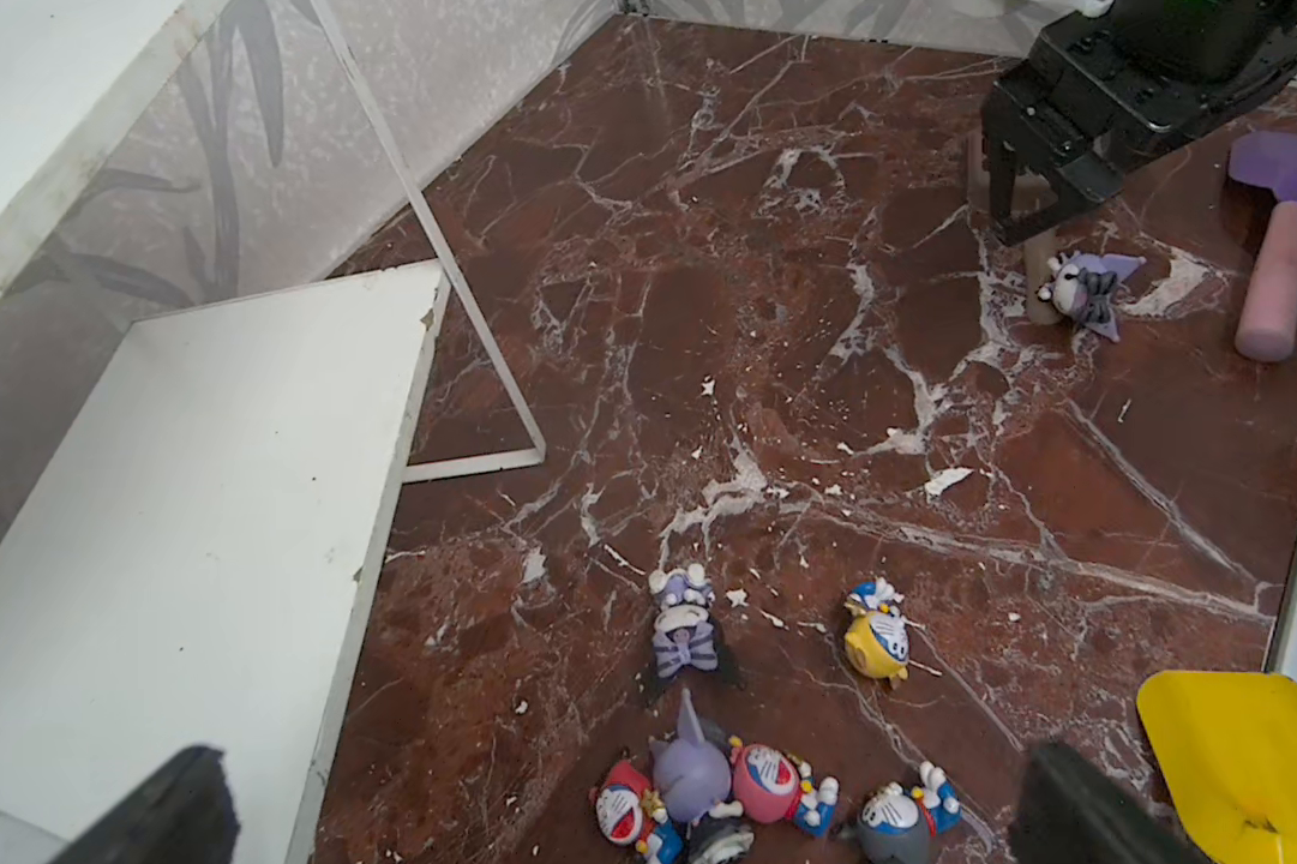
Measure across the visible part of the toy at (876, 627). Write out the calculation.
Actual span ≈ 4.5 cm
Edges: (876, 580), (876, 678)
Span in pixels = 678 − 580 = 98 px
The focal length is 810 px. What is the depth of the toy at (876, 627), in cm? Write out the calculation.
Depth = focal length × actual span ÷ span in pixels = 810 × 4.5 ÷ 98 = 37.2 cm
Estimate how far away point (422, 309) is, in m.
0.407
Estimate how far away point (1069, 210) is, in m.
0.352
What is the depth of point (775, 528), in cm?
46.2
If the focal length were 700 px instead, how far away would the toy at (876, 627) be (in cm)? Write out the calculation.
Depth = focal length × actual span ÷ span in pixels = 700 × 4.5 ÷ 98 = 32.1 cm
